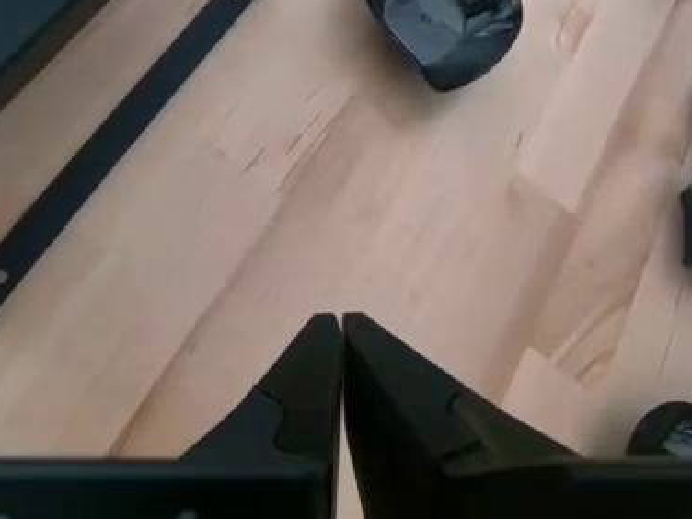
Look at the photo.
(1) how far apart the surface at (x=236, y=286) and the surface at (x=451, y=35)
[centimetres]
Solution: Straight line: 16.5 cm.
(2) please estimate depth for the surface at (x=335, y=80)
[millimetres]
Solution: It's about 295 mm away.
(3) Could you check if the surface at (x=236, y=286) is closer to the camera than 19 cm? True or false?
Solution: false
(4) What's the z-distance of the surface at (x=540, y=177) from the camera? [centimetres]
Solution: Roughly 32.9 cm.
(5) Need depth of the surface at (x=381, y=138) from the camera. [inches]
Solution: I'd say 11.7 in.
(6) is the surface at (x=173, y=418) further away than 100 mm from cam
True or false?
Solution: true
